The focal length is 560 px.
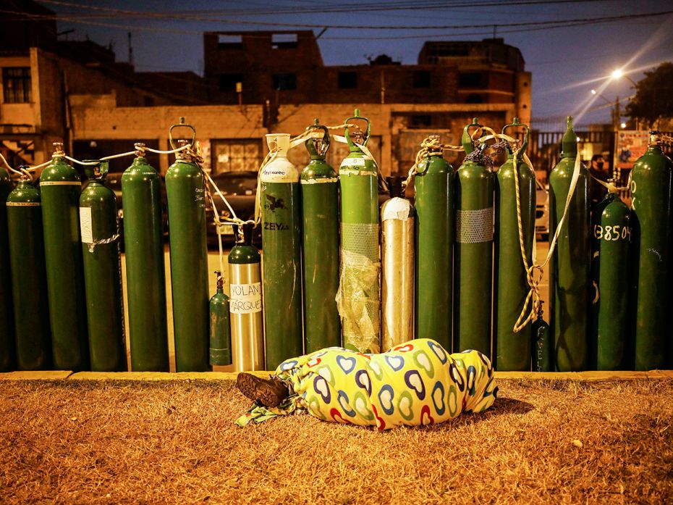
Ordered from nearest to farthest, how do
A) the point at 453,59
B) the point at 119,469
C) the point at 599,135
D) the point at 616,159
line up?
the point at 119,469, the point at 616,159, the point at 599,135, the point at 453,59

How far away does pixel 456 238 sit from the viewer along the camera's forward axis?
3.02m

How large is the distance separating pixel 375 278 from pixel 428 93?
31234mm

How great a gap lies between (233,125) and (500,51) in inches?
1089

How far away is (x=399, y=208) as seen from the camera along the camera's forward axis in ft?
9.78

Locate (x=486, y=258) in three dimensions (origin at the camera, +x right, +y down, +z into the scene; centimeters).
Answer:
(81, 3, 299)

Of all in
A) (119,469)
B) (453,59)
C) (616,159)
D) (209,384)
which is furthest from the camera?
(453,59)

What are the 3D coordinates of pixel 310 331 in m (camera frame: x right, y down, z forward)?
(-0.15, 0.44, 3.09)

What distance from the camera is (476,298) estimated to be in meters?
2.99

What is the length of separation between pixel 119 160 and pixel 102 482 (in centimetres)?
2675

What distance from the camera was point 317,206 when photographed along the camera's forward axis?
9.86 feet

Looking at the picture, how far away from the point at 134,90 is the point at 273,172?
3251cm

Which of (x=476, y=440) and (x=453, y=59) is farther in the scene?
(x=453, y=59)

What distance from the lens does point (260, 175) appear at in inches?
120

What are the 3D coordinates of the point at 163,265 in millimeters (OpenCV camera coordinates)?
(-965, 72, 3102)

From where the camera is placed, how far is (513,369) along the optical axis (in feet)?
9.97

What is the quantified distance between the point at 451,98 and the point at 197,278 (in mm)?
32040

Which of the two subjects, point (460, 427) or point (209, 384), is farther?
point (209, 384)

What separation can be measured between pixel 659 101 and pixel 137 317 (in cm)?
2981

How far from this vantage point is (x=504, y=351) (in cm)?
304

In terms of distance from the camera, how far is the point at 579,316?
117 inches

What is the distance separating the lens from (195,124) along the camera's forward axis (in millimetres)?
23812

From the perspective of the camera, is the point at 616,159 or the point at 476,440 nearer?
the point at 476,440
